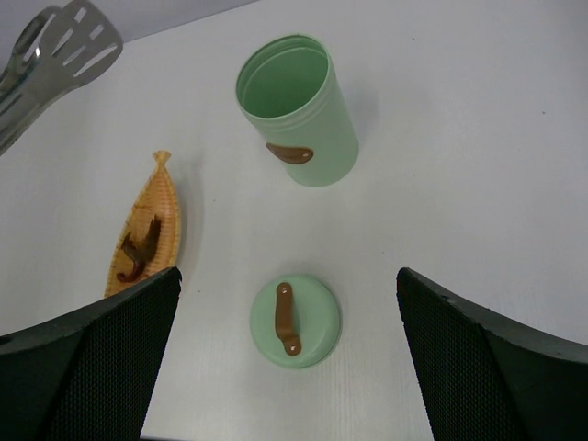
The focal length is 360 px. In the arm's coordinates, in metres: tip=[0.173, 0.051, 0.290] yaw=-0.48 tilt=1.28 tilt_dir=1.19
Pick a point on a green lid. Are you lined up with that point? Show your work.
Green lid: pixel (315, 314)
Where the gripper would land if lowered vertically: (371, 334)
Gap right in the image ≈ -0.056 m
Gap up in the image ≈ 0.021 m
Image right, in the arm's axes = (cos(yaw), sin(yaw)) = (cos(-0.48), sin(-0.48)) = (0.887, -0.462)
Image up, in the arm's axes = (-sin(yaw), cos(yaw)) = (0.462, 0.887)
Move = gap right × image right + gap up × image up = -0.056 × (0.887, -0.462) + 0.021 × (0.462, 0.887) = (-0.040, 0.044) m
Goal = tip + move = (0.173, 0.051) + (-0.040, 0.044) = (0.133, 0.095) m
Distance to move = √((-0.040)² + 0.044²) = 0.059 m
Lined up (within 0.02 m)? 0.059 ≥ 0.02, so no
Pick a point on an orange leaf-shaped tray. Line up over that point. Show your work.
Orange leaf-shaped tray: pixel (158, 197)
Where the gripper would land if lowered vertically: (371, 334)
Gap right in the image ≈ -0.293 m
Gap up in the image ≈ 0.201 m
Image right, in the arm's axes = (cos(yaw), sin(yaw)) = (cos(-0.48), sin(-0.48)) = (0.887, -0.462)
Image up, in the arm's axes = (-sin(yaw), cos(yaw)) = (0.462, 0.887)
Move = gap right × image right + gap up × image up = -0.293 × (0.887, -0.462) + 0.201 × (0.462, 0.887) = (-0.167, 0.314) m
Goal = tip + move = (0.173, 0.051) + (-0.167, 0.314) = (0.006, 0.365) m
Distance to move = √((-0.167)² + 0.314²) = 0.356 m
Lined up to begin with (within 0.02 m)? 0.356 ≥ 0.02, so no
